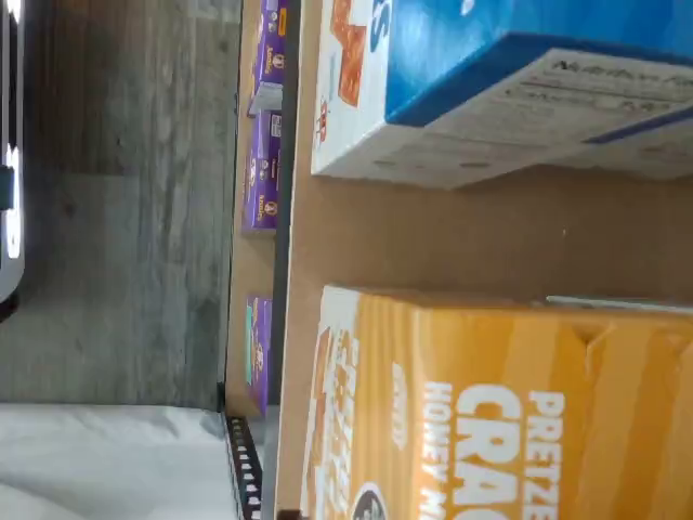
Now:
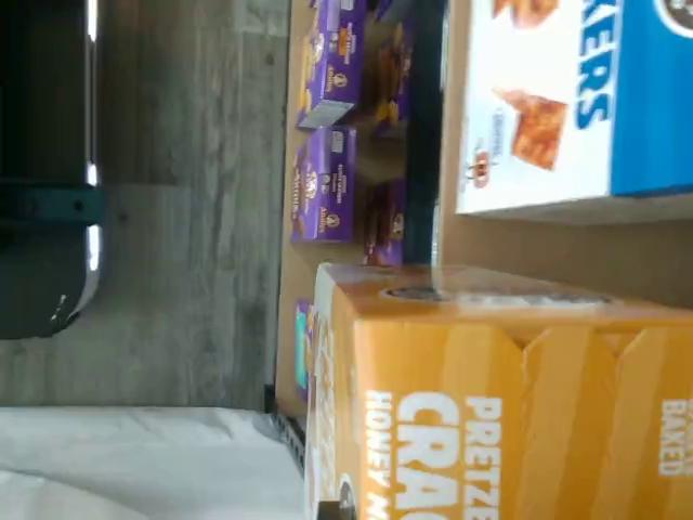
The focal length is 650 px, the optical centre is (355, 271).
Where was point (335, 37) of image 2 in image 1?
[274, 17]
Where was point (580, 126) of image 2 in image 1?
[373, 48]
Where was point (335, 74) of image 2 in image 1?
[274, 55]
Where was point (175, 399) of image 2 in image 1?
[123, 396]
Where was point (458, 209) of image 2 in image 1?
[312, 170]
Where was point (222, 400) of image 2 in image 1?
[173, 398]
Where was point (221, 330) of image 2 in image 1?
[171, 326]
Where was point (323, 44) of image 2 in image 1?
[263, 25]
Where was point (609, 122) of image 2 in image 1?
[387, 37]
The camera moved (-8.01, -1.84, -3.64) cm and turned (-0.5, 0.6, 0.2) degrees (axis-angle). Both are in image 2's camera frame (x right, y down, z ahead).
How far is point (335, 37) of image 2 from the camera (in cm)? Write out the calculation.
Match in image 1: (274, 17)
Lens distortion: small
Without the rotation = (274, 17) rotated by (0.5, -0.6, -0.2) degrees = (266, 10)
Parallax in x = 266 - 335 = -69 px
Pixels from centre = 266 - 355 = -89 px
Depth = (focal length · move right - pixels from centre · move ahead) / parallax = (650 · (-8.01) - (-89) · (-3.64)) / (-69) = (-5206.5 - 323.96) / (-69) = -5530.46 / (-69) = 80.2 cm
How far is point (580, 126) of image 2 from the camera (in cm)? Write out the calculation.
Match in image 1: (373, 48)
Lens distortion: small
Without the rotation = (373, 48) rotated by (0.5, -0.6, -0.2) degrees = (365, 42)
Parallax in x = 365 - 580 = -215 px
Pixels from centre = 365 - 355 = 10 px
Depth = (focal length · move right - pixels from centre · move ahead) / parallax = (650 · (-8.01) - 10 · (-3.64)) / (-215) = (-5206.5 - (-36.4)) / (-215) = -5170.1 / (-215) = 24.0 cm
